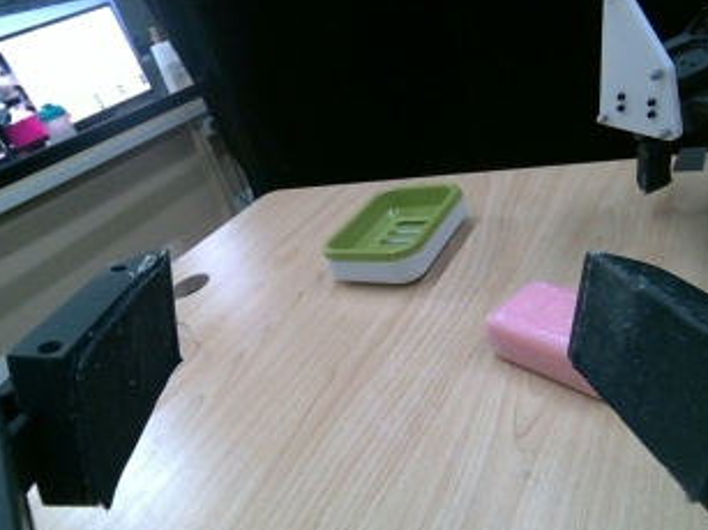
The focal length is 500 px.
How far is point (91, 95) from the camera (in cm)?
152.3
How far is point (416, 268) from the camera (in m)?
0.415
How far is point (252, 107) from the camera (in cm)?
104.9
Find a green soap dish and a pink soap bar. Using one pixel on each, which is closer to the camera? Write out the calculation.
Green soap dish: at (374, 238), depth ≈ 49.7 cm
Pink soap bar: at (529, 326), depth ≈ 28.7 cm
Depths: 28.7 < 49.7
Closer to the camera: pink soap bar
